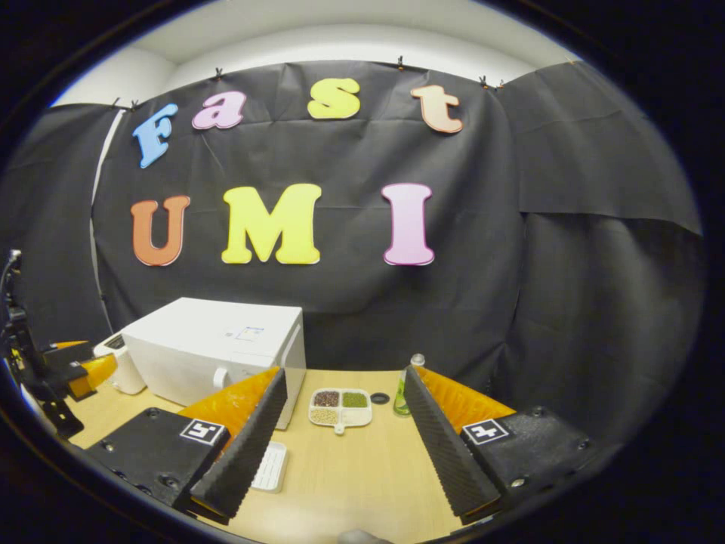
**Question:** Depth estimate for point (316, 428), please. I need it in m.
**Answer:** approx. 0.469 meters

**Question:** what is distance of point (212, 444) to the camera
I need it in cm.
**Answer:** approx. 4.8 centimeters

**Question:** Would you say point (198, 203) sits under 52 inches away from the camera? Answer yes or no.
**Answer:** yes

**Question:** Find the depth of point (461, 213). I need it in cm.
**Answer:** approx. 77.6 centimeters

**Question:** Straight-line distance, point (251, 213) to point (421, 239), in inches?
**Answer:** approx. 22.7 inches

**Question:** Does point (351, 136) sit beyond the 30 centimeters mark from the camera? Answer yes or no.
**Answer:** yes

